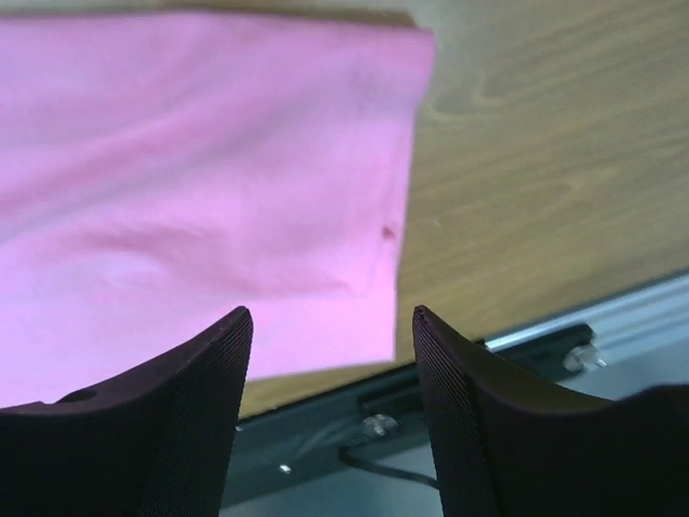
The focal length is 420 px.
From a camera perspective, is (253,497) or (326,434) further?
(253,497)

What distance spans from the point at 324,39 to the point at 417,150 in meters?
0.07

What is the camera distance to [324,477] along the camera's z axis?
412mm

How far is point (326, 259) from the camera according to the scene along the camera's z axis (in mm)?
240

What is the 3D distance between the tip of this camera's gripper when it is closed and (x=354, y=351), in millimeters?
155

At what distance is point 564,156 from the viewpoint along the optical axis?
230 millimetres

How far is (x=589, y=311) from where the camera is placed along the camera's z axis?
0.33 meters

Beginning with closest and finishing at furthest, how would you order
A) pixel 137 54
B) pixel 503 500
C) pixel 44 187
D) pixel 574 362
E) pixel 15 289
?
pixel 503 500 → pixel 137 54 → pixel 44 187 → pixel 15 289 → pixel 574 362

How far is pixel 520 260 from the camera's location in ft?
0.91

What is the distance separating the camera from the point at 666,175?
0.841ft

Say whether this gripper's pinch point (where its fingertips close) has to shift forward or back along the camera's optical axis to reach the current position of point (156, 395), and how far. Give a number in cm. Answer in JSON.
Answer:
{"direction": "back", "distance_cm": 7.1}

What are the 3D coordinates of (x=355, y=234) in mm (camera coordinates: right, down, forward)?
(5, -15, 233)

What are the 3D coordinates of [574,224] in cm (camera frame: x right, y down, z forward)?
(14.4, -2.3, 26.6)

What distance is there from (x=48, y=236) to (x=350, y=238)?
14.6cm

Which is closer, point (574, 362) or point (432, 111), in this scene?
point (432, 111)

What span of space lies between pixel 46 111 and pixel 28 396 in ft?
0.62

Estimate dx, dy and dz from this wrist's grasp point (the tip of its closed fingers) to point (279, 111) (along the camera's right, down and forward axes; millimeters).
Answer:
(-23, -84, 33)

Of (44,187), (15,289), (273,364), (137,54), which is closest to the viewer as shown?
(137,54)

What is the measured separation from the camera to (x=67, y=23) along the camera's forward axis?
14.7 cm

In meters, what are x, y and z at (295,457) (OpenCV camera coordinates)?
(-0.046, 0.174, 0.374)

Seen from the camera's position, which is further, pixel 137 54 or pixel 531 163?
pixel 531 163

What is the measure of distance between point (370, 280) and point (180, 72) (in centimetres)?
14.9

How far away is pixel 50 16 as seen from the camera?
0.14 meters

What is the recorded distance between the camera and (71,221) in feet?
0.63

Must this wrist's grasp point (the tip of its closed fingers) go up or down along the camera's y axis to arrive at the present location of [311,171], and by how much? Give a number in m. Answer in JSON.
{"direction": "up", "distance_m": 0.062}

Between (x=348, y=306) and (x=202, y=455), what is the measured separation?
0.17 meters

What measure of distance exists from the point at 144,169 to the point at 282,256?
81 millimetres
